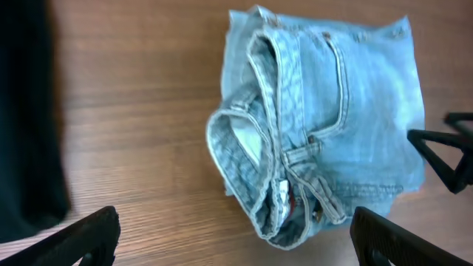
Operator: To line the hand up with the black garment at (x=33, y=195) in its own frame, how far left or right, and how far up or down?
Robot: It's 16.0 centimetres to the left and 5.5 centimetres down.
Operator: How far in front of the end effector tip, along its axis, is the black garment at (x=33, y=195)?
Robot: 7.6 centimetres from the fingertips.
